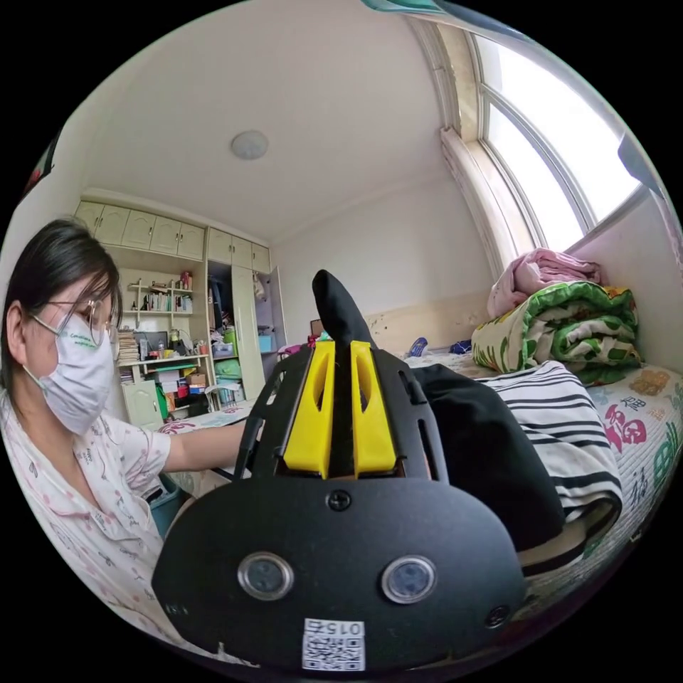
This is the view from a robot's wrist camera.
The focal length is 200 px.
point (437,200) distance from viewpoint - 2.94 meters.
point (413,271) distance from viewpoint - 3.36 meters.
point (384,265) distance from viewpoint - 3.59 meters.
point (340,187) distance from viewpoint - 3.29 meters.
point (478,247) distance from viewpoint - 2.77 meters.
